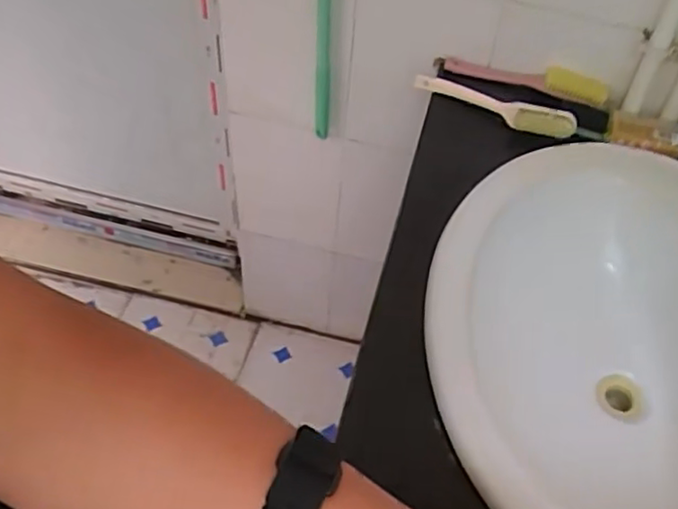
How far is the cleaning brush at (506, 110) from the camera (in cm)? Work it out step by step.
Opposite edges: (414, 86), (577, 129)
Actual size parallel to the image plane ≈ 22.0 cm
Size in pixels = √((577 - 414)² + (129 - 86)²) = 169 px
Focal length ≈ 650 px
Distance from the camera = focal length × actual size / size in pixels = 650 × 22.0 / 169 = 84.6 cm
